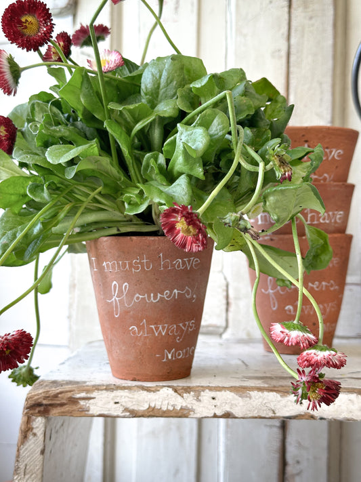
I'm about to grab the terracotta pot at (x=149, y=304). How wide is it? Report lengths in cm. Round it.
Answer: 9
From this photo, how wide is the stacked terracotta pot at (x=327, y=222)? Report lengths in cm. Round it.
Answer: 10
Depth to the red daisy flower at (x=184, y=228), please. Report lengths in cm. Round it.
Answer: 45
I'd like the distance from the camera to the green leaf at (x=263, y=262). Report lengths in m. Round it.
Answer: 0.60
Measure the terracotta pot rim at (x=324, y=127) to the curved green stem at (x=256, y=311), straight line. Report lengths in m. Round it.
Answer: 0.27
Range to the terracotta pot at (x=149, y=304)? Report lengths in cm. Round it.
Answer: 57
